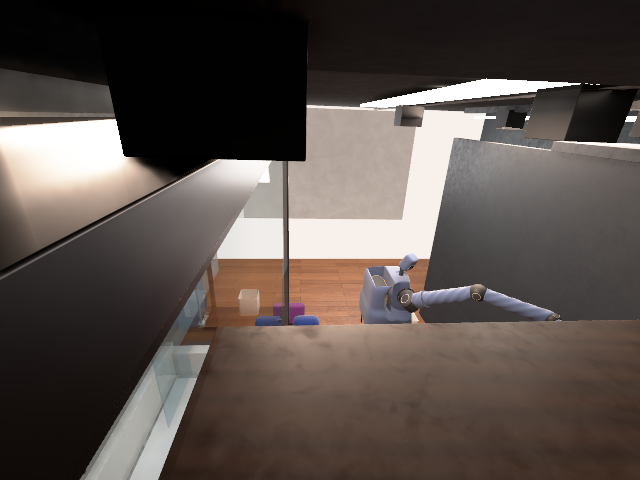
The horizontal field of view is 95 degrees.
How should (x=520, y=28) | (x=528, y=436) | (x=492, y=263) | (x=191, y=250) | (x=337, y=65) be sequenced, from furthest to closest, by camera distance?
(x=492, y=263) > (x=337, y=65) > (x=528, y=436) > (x=520, y=28) > (x=191, y=250)

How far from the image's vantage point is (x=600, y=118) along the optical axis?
89.8cm

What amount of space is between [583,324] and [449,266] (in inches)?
135.66

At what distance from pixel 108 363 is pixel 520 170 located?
312.4cm

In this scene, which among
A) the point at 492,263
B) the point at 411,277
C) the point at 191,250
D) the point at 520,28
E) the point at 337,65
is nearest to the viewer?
the point at 191,250

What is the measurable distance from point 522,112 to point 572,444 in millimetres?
3182

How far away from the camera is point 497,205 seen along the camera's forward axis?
285.5cm

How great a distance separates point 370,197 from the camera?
871.4 centimetres

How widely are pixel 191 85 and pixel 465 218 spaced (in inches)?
142.24

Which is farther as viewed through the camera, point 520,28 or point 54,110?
point 54,110

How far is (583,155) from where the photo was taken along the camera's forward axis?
78.66 inches

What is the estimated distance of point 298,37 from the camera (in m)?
0.261

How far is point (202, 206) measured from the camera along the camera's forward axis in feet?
0.829

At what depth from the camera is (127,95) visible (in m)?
0.269

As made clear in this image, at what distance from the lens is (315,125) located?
783.9 cm

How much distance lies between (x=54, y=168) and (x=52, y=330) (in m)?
0.188

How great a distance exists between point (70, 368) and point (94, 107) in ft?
9.353

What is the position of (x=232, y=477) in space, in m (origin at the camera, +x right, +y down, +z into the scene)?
(-0.084, 0.229, 0.283)

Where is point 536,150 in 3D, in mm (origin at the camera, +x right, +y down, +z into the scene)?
(1765, -729, 2392)

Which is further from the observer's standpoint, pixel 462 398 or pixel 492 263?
pixel 492 263

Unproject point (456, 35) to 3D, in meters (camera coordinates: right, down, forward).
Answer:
(0.131, -0.197, 0.282)

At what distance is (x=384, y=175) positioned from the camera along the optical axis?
848.8 cm

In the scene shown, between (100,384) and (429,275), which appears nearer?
(100,384)
